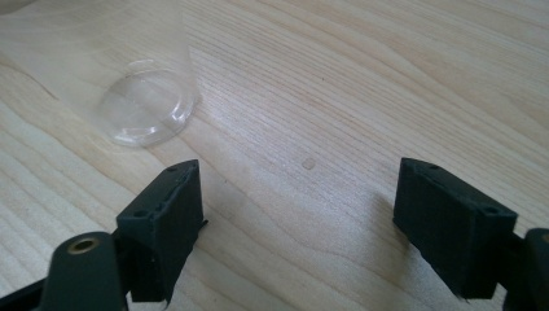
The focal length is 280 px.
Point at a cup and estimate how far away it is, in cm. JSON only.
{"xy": [101, 48], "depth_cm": 14.8}
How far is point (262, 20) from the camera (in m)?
0.160
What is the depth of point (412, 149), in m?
0.117
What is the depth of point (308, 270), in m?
0.094
